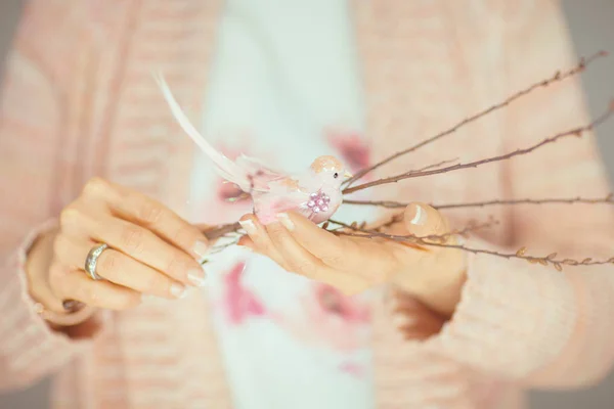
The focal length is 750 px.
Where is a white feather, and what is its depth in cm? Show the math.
Pixel: (202, 142)
Endpoints: (154, 74), (247, 191)
Apparent size = sqrt((247 - 154)^2 + (191 - 74)^2) = 149 px
True size: about 8.7 cm
Distance from the camera = focal length * true size / apparent size = 750 * 8.7 / 149 = 43.8 cm
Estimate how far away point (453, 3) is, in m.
0.683
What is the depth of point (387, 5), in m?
0.681
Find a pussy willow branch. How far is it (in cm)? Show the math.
Pixel: (481, 115)
Endpoints: (346, 182), (606, 53)
Apparent size = sqrt((606 - 346)^2 + (182 - 53)^2) = 290 px
True size: about 16.1 cm
Distance from the camera = focal length * true size / apparent size = 750 * 16.1 / 290 = 41.6 cm
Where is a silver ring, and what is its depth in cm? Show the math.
Pixel: (94, 261)
Endpoints: (90, 277), (98, 244)
Apparent size = sqrt((98 - 90)^2 + (277 - 244)^2) = 34 px
True size: about 2.3 cm
Distance from the camera = focal length * true size / apparent size = 750 * 2.3 / 34 = 50.7 cm
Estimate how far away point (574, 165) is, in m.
0.637
